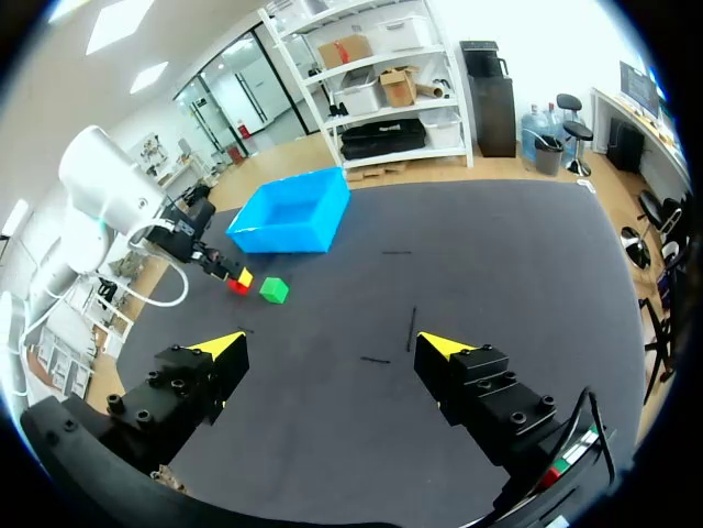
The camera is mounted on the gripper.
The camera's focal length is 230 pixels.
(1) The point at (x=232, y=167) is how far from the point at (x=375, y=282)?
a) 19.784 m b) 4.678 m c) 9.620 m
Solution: b)
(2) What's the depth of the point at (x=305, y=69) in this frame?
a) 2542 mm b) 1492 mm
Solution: a)
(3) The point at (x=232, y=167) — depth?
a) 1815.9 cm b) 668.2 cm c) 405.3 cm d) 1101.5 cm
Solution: c)
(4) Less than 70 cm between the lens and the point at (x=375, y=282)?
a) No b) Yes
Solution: b)
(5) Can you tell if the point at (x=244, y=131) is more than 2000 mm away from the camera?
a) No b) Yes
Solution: b)
